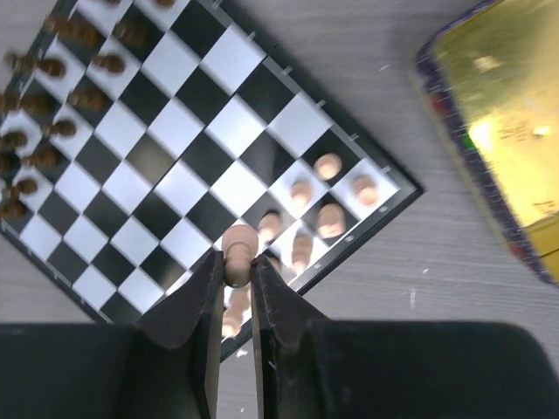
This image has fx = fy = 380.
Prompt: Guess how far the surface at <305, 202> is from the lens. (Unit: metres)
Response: 0.274 m.

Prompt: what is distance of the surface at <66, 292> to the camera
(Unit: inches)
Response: 12.7 in.

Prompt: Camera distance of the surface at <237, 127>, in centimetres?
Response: 26.9 cm.

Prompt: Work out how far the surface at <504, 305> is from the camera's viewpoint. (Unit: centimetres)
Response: 29.9 cm.

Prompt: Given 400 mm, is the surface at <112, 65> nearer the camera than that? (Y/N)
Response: Y.

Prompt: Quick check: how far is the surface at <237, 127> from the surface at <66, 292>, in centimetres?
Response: 21.7 cm.

